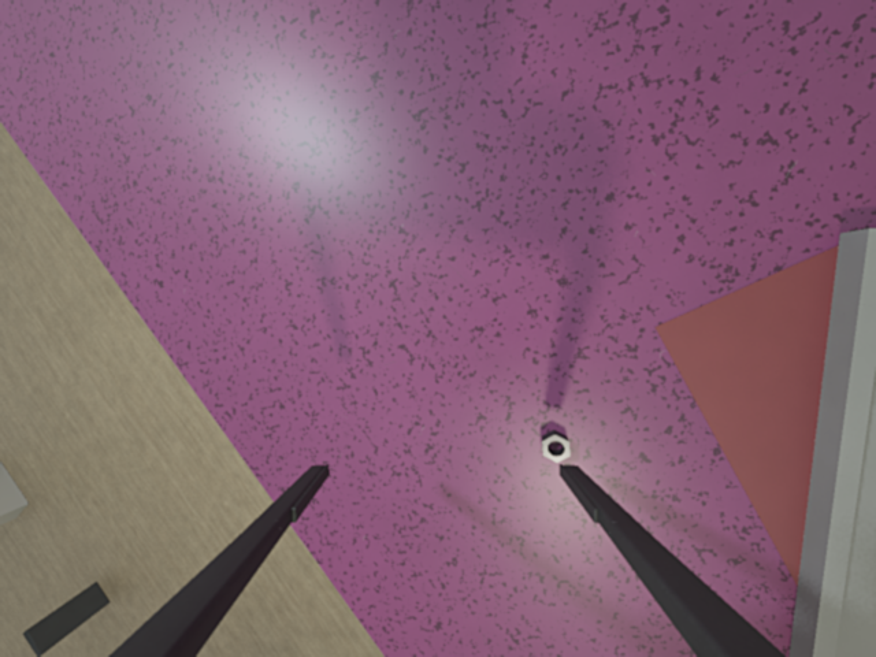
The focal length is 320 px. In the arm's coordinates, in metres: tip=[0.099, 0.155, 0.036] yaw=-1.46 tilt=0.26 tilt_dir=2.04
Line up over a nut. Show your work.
Nut: pixel (556, 453)
Spot straight below the gripper: (460, 429)
Error right in the picture ≈ 0.051 m
Error up in the picture ≈ -0.005 m
Picture right, in the arm's axes = (cos(yaw), sin(yaw)) = (cos(-1.46), sin(-1.46)) = (0.111, -0.994)
Picture up, in the arm's axes = (-sin(yaw), cos(yaw)) = (0.994, 0.111)
Move = error right · picture right + error up · picture up = 0.051 · (0.111, -0.994) + (-0.005) · (0.994, 0.111) = (0.001, -0.051) m
New position = tip + move = (0.099, 0.155) + (0.001, -0.051) = (0.100, 0.104) m
Length of the move = √(0.001² + (-0.051)²) = 0.051 m
Lined up to begin with (within 0.02 m)? 0.051 ≥ 0.02, so no
